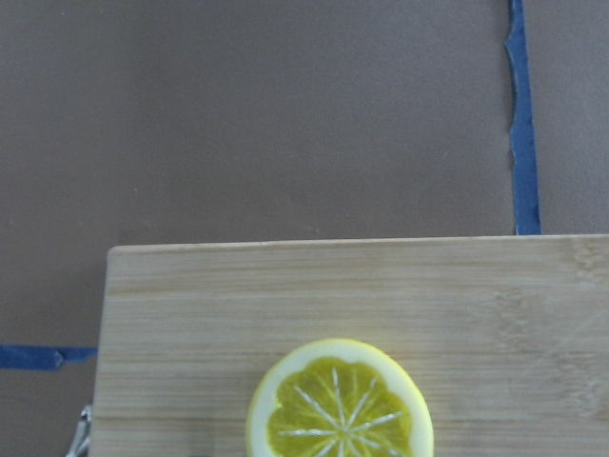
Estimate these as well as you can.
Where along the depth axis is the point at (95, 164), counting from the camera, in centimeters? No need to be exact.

21 cm

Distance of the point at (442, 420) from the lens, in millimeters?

152 mm

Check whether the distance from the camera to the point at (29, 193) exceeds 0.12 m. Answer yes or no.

Yes

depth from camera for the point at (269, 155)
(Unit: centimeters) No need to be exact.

20 cm

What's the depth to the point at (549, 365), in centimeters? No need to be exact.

15 cm

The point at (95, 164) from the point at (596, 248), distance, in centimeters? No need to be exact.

21 cm

